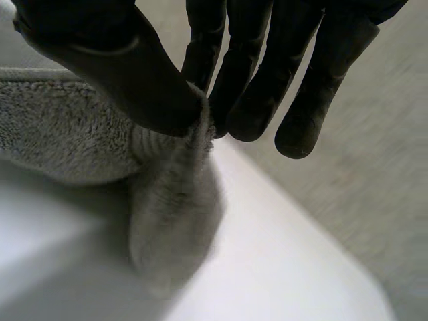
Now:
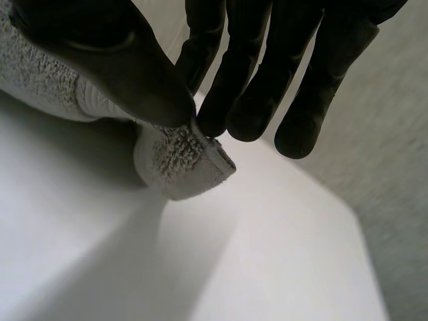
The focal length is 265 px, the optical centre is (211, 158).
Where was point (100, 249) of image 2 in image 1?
out of view
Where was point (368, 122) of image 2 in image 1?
[401, 191]
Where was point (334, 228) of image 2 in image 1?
[366, 310]
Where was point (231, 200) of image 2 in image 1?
[266, 273]
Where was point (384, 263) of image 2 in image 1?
out of view
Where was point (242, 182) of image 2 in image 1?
[273, 248]
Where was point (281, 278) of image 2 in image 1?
out of view
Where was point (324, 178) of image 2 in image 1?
[348, 245]
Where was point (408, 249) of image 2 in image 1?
out of view
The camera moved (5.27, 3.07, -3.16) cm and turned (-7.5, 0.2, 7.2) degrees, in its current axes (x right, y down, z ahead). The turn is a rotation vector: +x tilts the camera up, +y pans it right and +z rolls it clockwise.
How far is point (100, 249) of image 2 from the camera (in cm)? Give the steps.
Same point in image 1: out of view, so can't triangulate
Depth by eye ≈ 20.2 cm
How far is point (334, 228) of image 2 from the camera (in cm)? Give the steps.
Same point in image 1: (366, 310)
Lens distortion: small
Without the rotation = (366, 310) rotated by (7.5, -0.2, -7.2) degrees = (371, 248)
Disparity in x = 371 − 334 = 37 px
Pixels from centre = 371 − 211 = 160 px
Depth = (focal length × move right − pixels from centre × move ahead) / disparity = (265 × 5.27 − 160 × (-3.16)) / 37 = (1396.55 − (-505.6)) / 37 = 1902.15 / 37 = 51.4 cm
